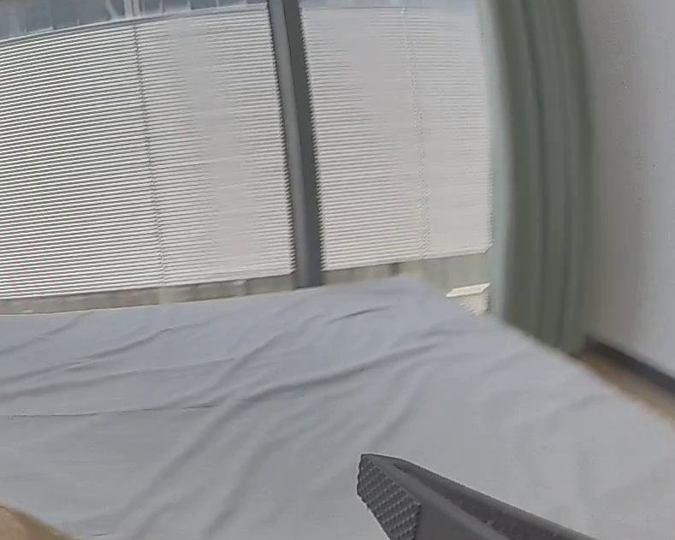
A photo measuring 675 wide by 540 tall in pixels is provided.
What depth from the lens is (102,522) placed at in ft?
1.59

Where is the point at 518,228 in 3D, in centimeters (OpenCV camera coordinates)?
(65.7, -13.9, 165.9)

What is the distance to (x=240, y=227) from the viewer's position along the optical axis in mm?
1577

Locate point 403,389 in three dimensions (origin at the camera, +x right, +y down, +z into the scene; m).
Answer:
(0.131, 0.223, 0.875)

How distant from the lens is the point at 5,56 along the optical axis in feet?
3.73

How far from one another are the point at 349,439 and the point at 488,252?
1.23 meters

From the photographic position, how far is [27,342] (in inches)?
38.99

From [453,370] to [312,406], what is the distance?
1.033 ft

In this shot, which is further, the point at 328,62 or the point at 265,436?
the point at 328,62

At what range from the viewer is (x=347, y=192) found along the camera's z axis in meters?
1.57

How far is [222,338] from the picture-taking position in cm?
110.9

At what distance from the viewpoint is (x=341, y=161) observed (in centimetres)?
153.7

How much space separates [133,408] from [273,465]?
30.4cm

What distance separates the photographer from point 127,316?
48.74 inches

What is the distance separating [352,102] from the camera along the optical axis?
59.51 inches

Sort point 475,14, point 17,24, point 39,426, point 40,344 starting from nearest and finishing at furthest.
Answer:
point 39,426 → point 40,344 → point 17,24 → point 475,14

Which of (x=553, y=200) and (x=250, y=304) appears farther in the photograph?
(x=553, y=200)

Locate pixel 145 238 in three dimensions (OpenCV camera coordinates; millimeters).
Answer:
(-661, -109, 1459)

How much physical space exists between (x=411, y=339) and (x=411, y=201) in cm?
68.2

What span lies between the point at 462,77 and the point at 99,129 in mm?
1326

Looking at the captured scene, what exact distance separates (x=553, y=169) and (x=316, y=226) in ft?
2.92

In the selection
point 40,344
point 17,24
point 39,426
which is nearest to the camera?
point 39,426

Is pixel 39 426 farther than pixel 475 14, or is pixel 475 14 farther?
pixel 475 14
